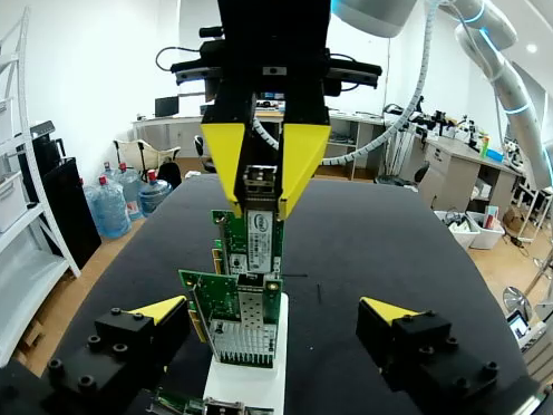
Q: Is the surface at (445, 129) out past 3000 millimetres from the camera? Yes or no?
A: No
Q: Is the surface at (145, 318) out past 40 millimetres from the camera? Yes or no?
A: Yes
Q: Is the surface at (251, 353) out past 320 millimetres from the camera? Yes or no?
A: No
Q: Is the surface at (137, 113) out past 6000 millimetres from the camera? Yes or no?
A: No
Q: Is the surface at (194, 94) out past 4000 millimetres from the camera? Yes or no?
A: No
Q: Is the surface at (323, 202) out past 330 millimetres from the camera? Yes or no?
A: Yes
